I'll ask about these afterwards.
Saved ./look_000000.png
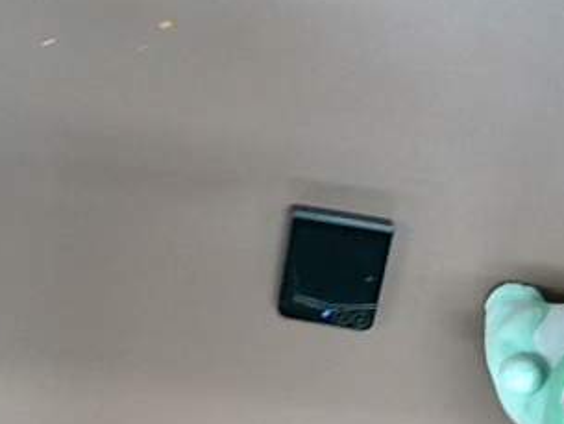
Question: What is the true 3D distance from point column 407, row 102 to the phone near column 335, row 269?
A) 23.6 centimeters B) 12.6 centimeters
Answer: B

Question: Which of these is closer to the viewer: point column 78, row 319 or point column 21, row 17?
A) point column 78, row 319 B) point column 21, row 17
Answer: B

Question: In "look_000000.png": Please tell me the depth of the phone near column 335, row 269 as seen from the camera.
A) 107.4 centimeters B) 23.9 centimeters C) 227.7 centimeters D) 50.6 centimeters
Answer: D

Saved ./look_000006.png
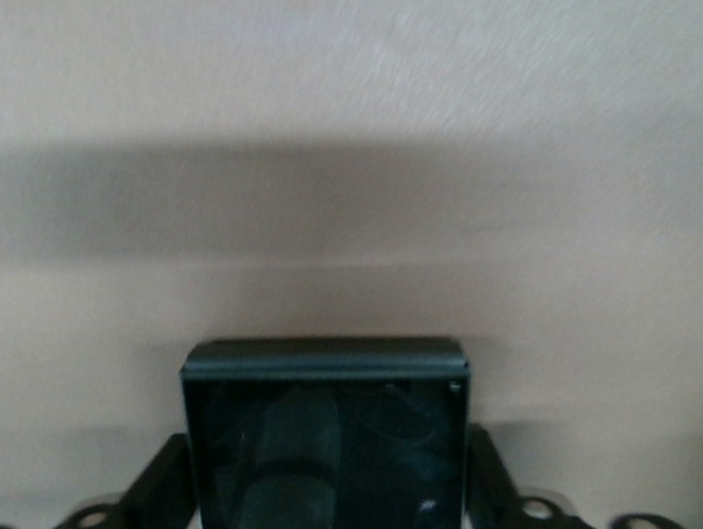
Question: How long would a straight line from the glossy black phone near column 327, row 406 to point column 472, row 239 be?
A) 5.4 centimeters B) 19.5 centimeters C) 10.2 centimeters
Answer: A

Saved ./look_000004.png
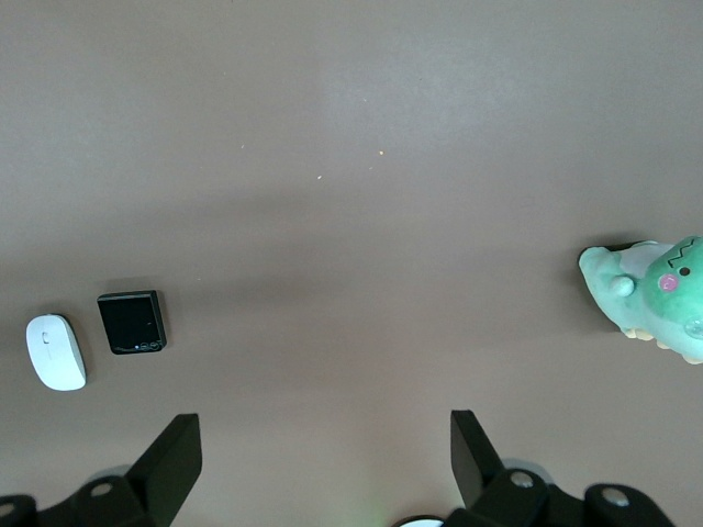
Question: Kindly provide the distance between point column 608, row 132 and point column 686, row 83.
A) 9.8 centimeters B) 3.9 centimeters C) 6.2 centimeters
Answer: A

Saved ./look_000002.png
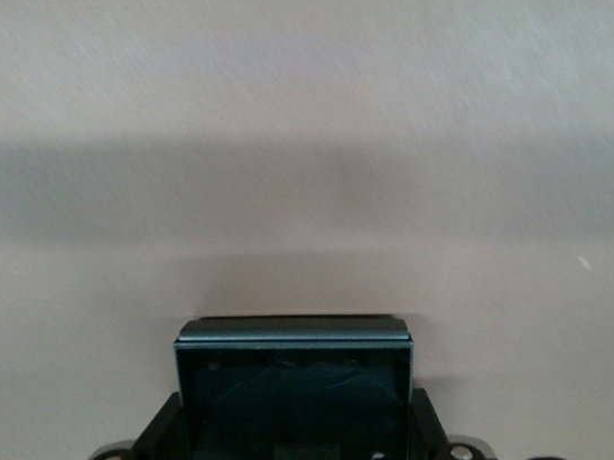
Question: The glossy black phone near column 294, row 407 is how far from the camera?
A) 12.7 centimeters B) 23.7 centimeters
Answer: A

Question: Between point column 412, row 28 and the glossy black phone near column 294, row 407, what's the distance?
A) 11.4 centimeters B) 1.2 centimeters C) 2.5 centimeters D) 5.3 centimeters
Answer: A

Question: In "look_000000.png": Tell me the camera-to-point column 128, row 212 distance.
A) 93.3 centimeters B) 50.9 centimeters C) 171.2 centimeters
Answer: B

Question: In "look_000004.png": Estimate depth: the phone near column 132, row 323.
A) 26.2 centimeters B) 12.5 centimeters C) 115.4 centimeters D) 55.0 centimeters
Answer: D

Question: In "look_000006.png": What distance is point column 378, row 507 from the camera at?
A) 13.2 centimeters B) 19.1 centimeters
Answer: A

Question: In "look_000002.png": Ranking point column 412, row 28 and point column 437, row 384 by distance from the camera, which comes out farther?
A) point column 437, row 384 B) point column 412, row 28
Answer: A

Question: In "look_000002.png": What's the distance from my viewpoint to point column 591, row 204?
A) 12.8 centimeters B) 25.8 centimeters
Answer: A

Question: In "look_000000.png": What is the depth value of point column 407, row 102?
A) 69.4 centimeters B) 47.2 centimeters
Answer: B

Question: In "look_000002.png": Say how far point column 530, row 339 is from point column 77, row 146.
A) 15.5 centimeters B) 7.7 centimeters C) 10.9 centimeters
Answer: A

